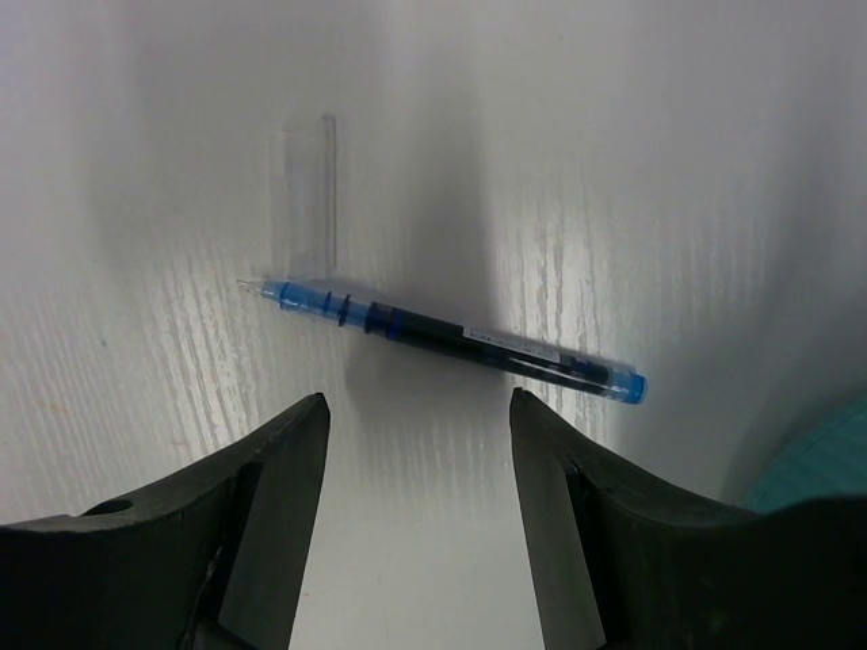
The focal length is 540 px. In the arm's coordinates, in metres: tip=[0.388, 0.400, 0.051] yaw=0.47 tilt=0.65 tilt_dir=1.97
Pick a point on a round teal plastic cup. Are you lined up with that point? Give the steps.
Round teal plastic cup: at (829, 459)
Going straight down, the gripper lands at: (416, 379)
Offset right in the image ≈ 0.108 m
Offset up in the image ≈ -0.015 m
Image right, in the arm's axes = (cos(yaw), sin(yaw)) = (cos(0.47), sin(0.47)) = (0.892, 0.453)
Image up, in the arm's axes = (-sin(yaw), cos(yaw)) = (-0.453, 0.892)
Move = offset right · image right + offset up · image up = 0.108 · (0.892, 0.453) + (-0.015) · (-0.453, 0.892) = (0.103, 0.036) m
Target = tip + move = (0.388, 0.400) + (0.103, 0.036) = (0.491, 0.436) m
Length of the move = √(0.103² + 0.036²) = 0.109 m
Lined up (within 0.02 m)? 0.109 ≥ 0.02, so no
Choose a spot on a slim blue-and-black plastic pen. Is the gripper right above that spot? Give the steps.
Slim blue-and-black plastic pen: at (447, 343)
Going straight down, the gripper lands at: (416, 379)
Offset right in the image ≈ 0.009 m
Offset up in the image ≈ 0.013 m
Image right, in the arm's axes = (cos(yaw), sin(yaw)) = (cos(0.47), sin(0.47)) = (0.892, 0.453)
Image up, in the arm's axes = (-sin(yaw), cos(yaw)) = (-0.453, 0.892)
Move = offset right · image right + offset up · image up = 0.009 · (0.892, 0.453) + 0.013 · (-0.453, 0.892) = (0.002, 0.016) m
Target = tip + move = (0.388, 0.400) + (0.002, 0.016) = (0.390, 0.416) m
Length of the move = √(0.002² + 0.016²) = 0.016 m
Lined up (within 0.02 m)? 0.016 < 0.02, so yes
